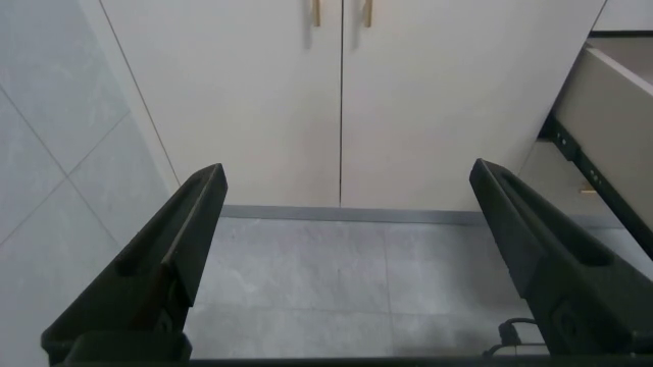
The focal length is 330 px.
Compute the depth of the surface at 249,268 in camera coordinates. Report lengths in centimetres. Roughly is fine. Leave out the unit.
91

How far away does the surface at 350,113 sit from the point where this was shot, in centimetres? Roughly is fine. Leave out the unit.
68

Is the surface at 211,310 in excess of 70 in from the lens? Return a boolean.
False

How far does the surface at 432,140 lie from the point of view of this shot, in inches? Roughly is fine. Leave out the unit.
28

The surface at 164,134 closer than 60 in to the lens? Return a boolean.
True

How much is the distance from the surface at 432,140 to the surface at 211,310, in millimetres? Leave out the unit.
664

